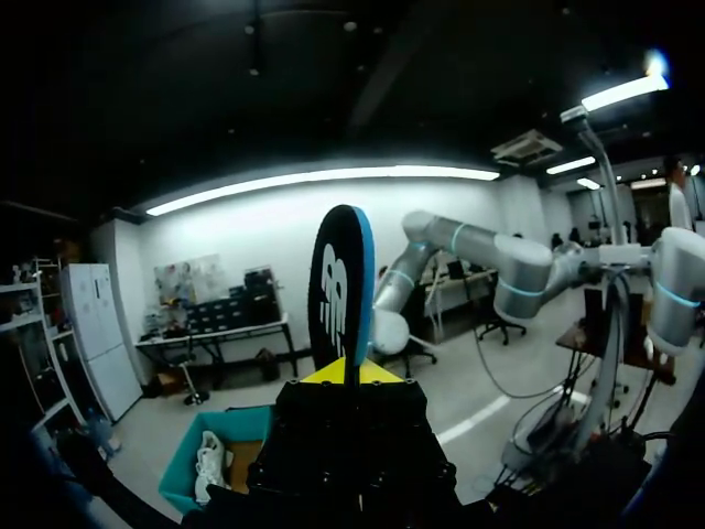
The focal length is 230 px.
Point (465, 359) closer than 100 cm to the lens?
no
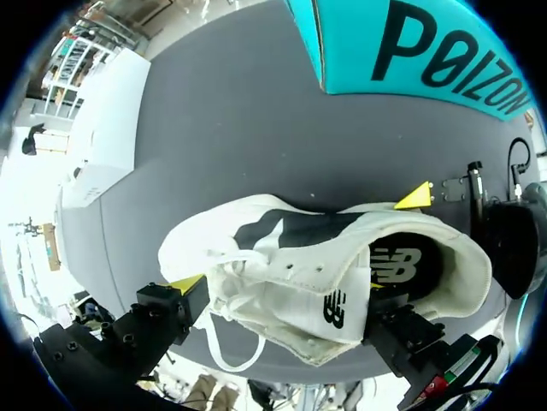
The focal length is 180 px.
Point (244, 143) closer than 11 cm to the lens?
no
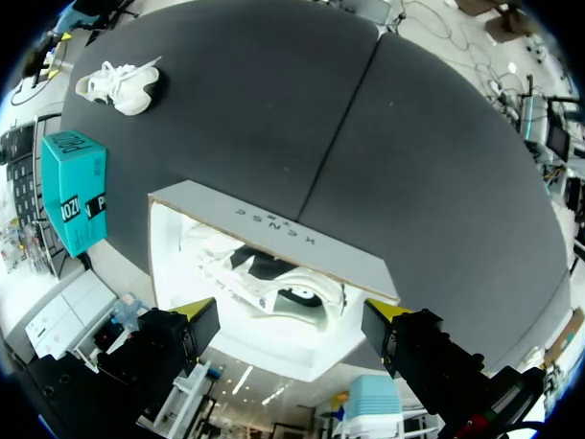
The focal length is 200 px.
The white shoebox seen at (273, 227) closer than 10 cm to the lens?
no
